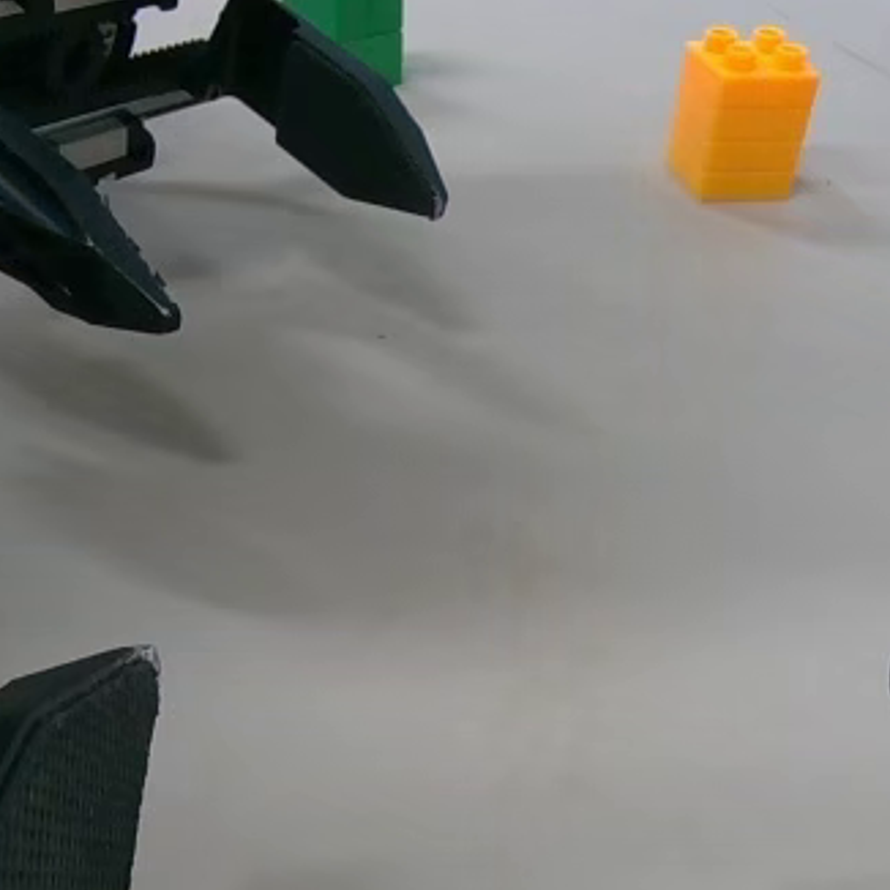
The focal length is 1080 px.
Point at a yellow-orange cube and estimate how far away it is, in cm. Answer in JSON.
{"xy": [746, 110], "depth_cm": 31.4}
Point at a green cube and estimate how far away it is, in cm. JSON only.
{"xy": [345, 9], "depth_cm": 36.0}
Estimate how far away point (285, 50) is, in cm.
25.4
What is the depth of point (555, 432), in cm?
23.7
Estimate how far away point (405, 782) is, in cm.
16.6
